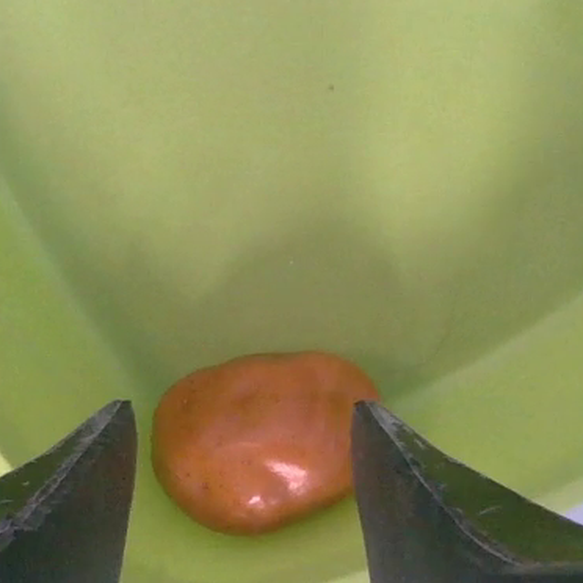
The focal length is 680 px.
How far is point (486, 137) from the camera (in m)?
0.257
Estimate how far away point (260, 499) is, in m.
0.236
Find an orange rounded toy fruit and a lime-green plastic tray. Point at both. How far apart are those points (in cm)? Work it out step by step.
Orange rounded toy fruit: pixel (251, 419), depth ≈ 23.1 cm
Lime-green plastic tray: pixel (505, 174), depth ≈ 25.9 cm
Difference in the image plane ≈ 13.3 cm
Depth difference = 25.9 - 23.1 = 2.8 cm
Distance = √(difference in the image plane² + depth difference²) = √(13.3² + 2.8²) = 13.6 cm
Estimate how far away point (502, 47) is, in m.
0.249
